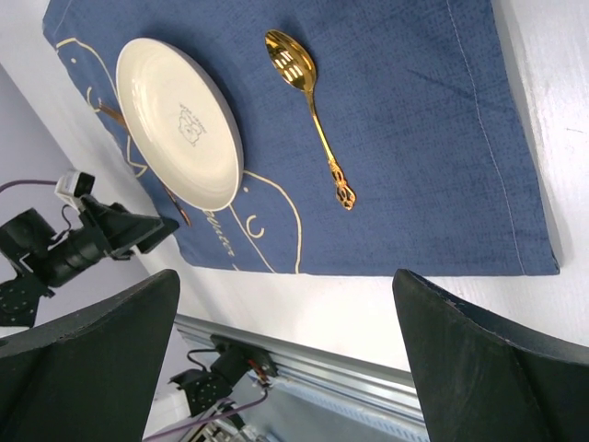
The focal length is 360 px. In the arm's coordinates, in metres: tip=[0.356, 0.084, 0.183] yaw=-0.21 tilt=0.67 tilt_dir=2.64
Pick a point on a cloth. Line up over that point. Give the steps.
Cloth: pixel (416, 110)
Spot straight below the gripper: (429, 135)
Gap right in the picture ≈ -0.014 m
Gap up in the picture ≈ 0.016 m
Picture right, in the arm's axes = (cos(yaw), sin(yaw)) = (cos(-0.21), sin(-0.21)) = (0.978, -0.208)
Picture up, in the arm's axes = (-sin(yaw), cos(yaw)) = (0.208, 0.978)
Move = gap right * picture right + gap up * picture up = -0.014 * (0.978, -0.208) + 0.016 * (0.208, 0.978) = (-0.010, 0.019) m
New position = tip + move = (0.356, 0.084) + (-0.010, 0.019) = (0.346, 0.103) m
Distance to move = sqrt((-0.010)^2 + 0.019^2) = 0.021 m
Lined up before the move (within 0.02 m)? 0.021 >= 0.02, so no
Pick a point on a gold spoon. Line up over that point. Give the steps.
Gold spoon: pixel (291, 60)
Spot straight below the gripper: (429, 135)
Gap right in the picture ≈ -0.110 m
Gap up in the picture ≈ 0.034 m
Picture right, in the arm's axes = (cos(yaw), sin(yaw)) = (cos(-0.21), sin(-0.21)) = (0.978, -0.208)
Picture up, in the arm's axes = (-sin(yaw), cos(yaw)) = (0.208, 0.978)
Move = gap right * picture right + gap up * picture up = -0.110 * (0.978, -0.208) + 0.034 * (0.208, 0.978) = (-0.101, 0.056) m
New position = tip + move = (0.356, 0.084) + (-0.101, 0.056) = (0.255, 0.140) m
Distance to move = sqrt((-0.101)^2 + 0.056^2) = 0.115 m
Lined up before the move (within 0.02 m)? 0.115 >= 0.02, so no
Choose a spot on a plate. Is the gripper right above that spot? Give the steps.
Plate: pixel (177, 112)
Spot straight below the gripper: (429, 135)
Gap right in the picture ≈ -0.283 m
Gap up in the picture ≈ -0.056 m (as if seen from straight overhead; perspective puts the point's pixel above the landing spot)
Picture right, in the arm's axes = (cos(yaw), sin(yaw)) = (cos(-0.21), sin(-0.21)) = (0.978, -0.208)
Picture up, in the arm's axes = (-sin(yaw), cos(yaw)) = (0.208, 0.978)
Move = gap right * picture right + gap up * picture up = -0.283 * (0.978, -0.208) + (-0.056) * (0.208, 0.978) = (-0.288, 0.004) m
New position = tip + move = (0.356, 0.084) + (-0.288, 0.004) = (0.068, 0.088) m
Distance to move = sqrt((-0.288)^2 + 0.004^2) = 0.288 m
Lined up (within 0.02 m)? 0.288 >= 0.02, so no
